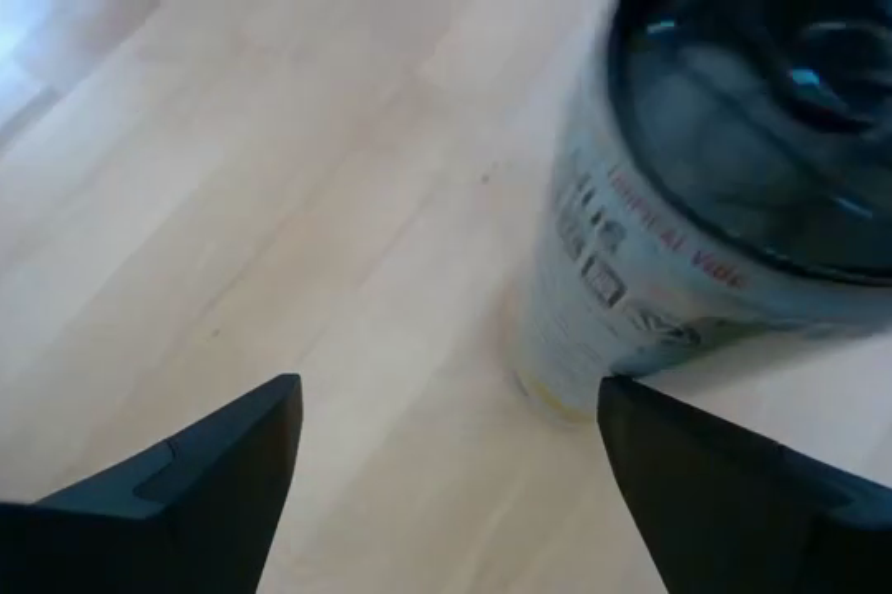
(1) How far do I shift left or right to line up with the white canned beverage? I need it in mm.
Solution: right 31
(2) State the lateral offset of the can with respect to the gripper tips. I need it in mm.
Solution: right 29
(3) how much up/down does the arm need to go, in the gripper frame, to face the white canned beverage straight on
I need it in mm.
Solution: up 42
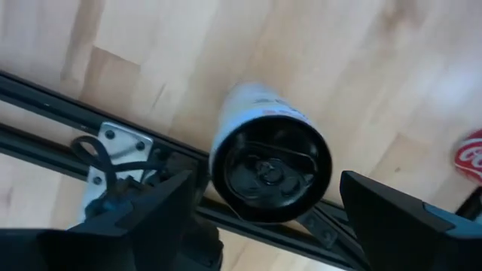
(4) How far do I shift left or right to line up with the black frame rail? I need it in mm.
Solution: left 213
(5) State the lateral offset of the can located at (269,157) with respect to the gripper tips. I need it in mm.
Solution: right 2
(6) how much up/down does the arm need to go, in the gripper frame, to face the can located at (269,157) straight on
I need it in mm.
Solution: up 10
